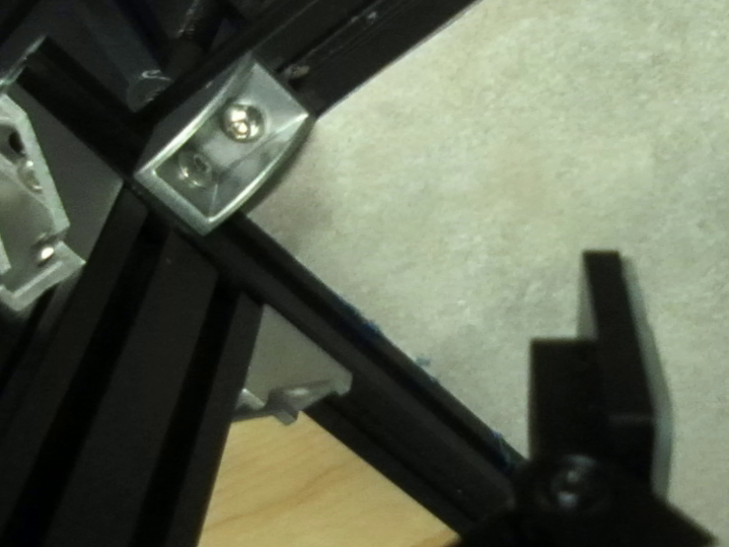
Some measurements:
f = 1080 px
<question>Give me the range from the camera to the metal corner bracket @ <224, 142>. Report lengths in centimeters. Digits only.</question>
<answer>23.1</answer>
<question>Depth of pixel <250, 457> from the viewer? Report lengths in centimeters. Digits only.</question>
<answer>30.5</answer>
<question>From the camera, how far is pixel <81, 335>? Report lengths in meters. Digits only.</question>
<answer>0.196</answer>
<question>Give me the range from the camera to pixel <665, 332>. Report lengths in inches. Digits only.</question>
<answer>10.4</answer>
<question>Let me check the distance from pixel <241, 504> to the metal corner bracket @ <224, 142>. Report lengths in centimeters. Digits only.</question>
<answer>12.8</answer>
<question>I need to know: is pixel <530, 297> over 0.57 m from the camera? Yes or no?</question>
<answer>no</answer>
